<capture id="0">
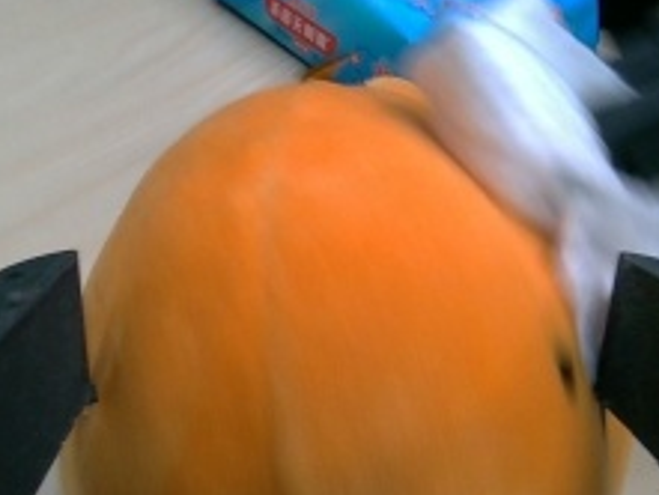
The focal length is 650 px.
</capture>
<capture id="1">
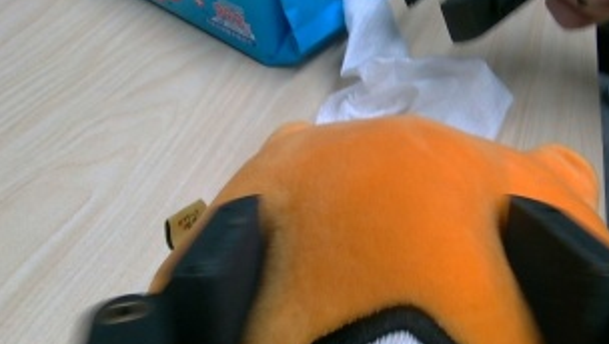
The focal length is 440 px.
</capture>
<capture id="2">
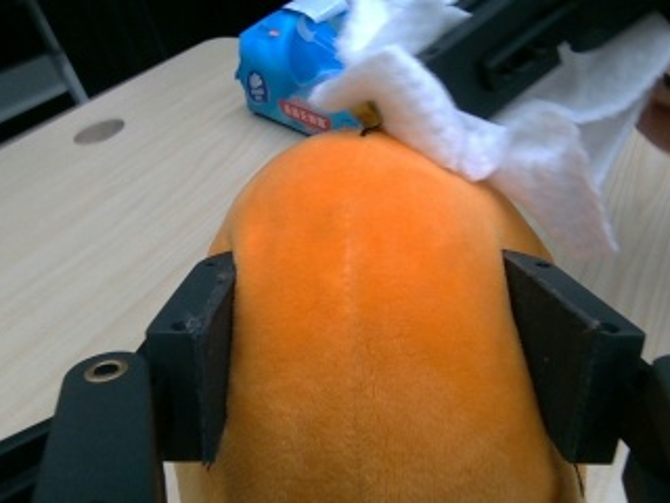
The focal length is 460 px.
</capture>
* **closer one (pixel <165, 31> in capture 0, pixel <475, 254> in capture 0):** Pixel <475, 254> in capture 0.
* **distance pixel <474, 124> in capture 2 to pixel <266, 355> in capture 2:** 8 centimeters.
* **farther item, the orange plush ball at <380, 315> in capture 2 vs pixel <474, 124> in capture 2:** Pixel <474, 124> in capture 2.
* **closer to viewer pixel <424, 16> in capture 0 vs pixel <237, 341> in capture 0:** Pixel <237, 341> in capture 0.
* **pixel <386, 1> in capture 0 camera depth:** 30 centimeters.
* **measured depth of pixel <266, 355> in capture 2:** 8 centimeters.
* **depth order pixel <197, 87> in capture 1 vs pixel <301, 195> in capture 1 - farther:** Pixel <197, 87> in capture 1.
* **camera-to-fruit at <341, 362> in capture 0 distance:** 8 centimeters.
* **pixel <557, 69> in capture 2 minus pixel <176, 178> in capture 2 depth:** -23 centimeters.
